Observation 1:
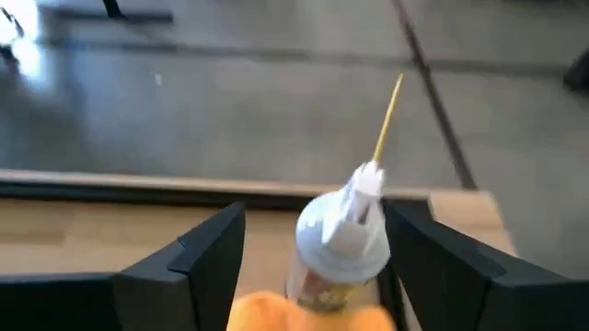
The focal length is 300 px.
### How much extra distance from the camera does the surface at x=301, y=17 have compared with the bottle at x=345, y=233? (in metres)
~1.70 meters

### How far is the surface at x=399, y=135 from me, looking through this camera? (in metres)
~1.39 meters

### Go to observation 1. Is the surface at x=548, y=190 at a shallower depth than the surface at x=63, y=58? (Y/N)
Y

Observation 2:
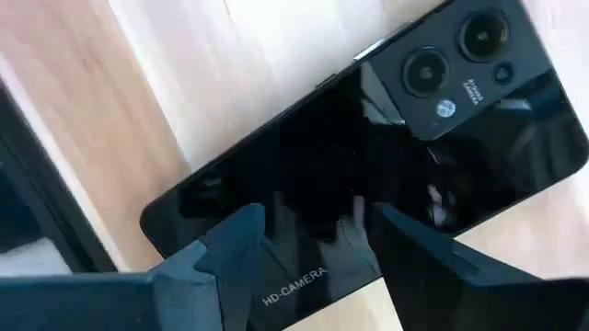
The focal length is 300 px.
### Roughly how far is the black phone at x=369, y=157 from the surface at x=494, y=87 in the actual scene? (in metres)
~0.05 meters

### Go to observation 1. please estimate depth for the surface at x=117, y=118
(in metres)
~1.31 meters

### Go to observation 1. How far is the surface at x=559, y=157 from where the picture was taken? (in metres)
~1.36 meters

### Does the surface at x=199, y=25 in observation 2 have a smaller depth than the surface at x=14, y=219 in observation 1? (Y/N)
Y

